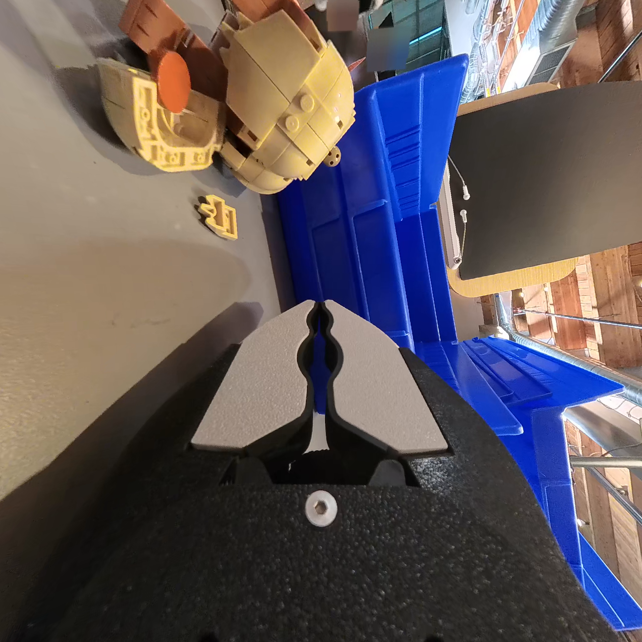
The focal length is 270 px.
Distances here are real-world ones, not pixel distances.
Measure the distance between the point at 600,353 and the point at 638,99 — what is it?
4606 mm

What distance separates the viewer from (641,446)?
2.590 meters

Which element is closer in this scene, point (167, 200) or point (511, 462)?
point (511, 462)

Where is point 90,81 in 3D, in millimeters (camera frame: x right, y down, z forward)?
(-72, -75, 84)

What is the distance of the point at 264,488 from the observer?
5.2 cm

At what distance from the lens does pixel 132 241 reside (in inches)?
3.51

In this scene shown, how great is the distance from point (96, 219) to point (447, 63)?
185 mm

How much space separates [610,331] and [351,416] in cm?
511.7

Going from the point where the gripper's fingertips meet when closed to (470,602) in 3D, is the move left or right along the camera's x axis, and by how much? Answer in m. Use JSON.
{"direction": "right", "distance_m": 0.023}

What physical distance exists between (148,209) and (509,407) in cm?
28.8

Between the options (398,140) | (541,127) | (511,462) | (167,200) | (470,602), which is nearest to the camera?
(470,602)

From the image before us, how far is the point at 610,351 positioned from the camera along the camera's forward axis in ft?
11.643

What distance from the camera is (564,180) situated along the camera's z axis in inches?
19.17

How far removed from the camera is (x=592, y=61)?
10.983 feet

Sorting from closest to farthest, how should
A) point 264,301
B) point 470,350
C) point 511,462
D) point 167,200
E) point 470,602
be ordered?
1. point 470,602
2. point 511,462
3. point 167,200
4. point 264,301
5. point 470,350

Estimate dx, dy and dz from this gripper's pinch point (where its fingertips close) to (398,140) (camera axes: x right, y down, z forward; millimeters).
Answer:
(58, -126, 57)

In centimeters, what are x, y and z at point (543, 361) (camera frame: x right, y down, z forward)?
(25.5, 4.7, 30.8)

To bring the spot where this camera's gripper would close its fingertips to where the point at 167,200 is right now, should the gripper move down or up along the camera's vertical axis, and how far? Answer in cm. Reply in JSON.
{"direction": "up", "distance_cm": 3.8}

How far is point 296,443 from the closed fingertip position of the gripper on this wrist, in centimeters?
8.3

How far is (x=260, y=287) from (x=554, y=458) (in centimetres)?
27.2

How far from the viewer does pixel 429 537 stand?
47 millimetres

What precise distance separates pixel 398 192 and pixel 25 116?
303mm

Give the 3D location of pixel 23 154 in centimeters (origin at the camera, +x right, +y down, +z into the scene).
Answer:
(-7.3, -4.1, 6.7)

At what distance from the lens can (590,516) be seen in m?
4.854

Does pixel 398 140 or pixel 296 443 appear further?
pixel 398 140

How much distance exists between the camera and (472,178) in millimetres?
487

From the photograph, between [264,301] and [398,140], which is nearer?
[264,301]
